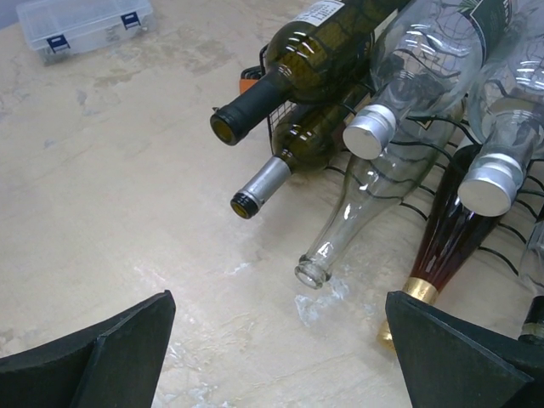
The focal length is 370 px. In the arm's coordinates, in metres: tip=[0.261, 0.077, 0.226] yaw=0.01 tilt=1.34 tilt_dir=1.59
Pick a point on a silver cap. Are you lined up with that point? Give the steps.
Silver cap: pixel (370, 131)
Where the gripper would land if it went straight down: (290, 390)
Gap right in the picture ≈ 0.064 m
Gap up in the picture ≈ 0.144 m
Picture right, in the arm's axes = (cos(yaw), sin(yaw)) = (cos(0.01), sin(0.01)) = (1.000, 0.010)
Picture up, in the arm's axes = (-sin(yaw), cos(yaw)) = (-0.010, 1.000)
Move = gap right * picture right + gap up * picture up = 0.064 * (1.000, 0.010) + 0.144 * (-0.010, 1.000) = (0.063, 0.145) m
Target = tip + move = (0.261, 0.077) + (0.063, 0.145) = (0.324, 0.222) m
Distance to move = sqrt(0.063^2 + 0.145^2) = 0.158 m
Lined up (within 0.02 m)? 0.158 >= 0.02, so no
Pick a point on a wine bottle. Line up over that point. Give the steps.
Wine bottle: pixel (320, 46)
Where the gripper would land if it went straight down: (290, 390)
Gap right in the picture ≈ 0.033 m
Gap up in the picture ≈ 0.240 m
Picture right, in the arm's axes = (cos(yaw), sin(yaw)) = (cos(0.01), sin(0.01)) = (1.000, 0.010)
Picture up, in the arm's axes = (-sin(yaw), cos(yaw)) = (-0.010, 1.000)
Move = gap right * picture right + gap up * picture up = 0.033 * (1.000, 0.010) + 0.240 * (-0.010, 1.000) = (0.031, 0.240) m
Target = tip + move = (0.261, 0.077) + (0.031, 0.240) = (0.292, 0.317) m
Distance to move = sqrt(0.031^2 + 0.240^2) = 0.242 m
Lined up already (within 0.02 m)? 0.242 >= 0.02, so no
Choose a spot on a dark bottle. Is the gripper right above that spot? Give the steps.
Dark bottle: pixel (307, 144)
Where the gripper would land if it went straight down: (290, 390)
Gap right in the picture ≈ 0.024 m
Gap up in the picture ≈ 0.228 m
Picture right, in the arm's axes = (cos(yaw), sin(yaw)) = (cos(0.01), sin(0.01)) = (1.000, 0.010)
Picture up, in the arm's axes = (-sin(yaw), cos(yaw)) = (-0.010, 1.000)
Move = gap right * picture right + gap up * picture up = 0.024 * (1.000, 0.010) + 0.228 * (-0.010, 1.000) = (0.022, 0.228) m
Target = tip + move = (0.261, 0.077) + (0.022, 0.228) = (0.283, 0.305) m
Distance to move = sqrt(0.022^2 + 0.228^2) = 0.229 m
Lined up (within 0.02 m)? 0.229 >= 0.02, so no
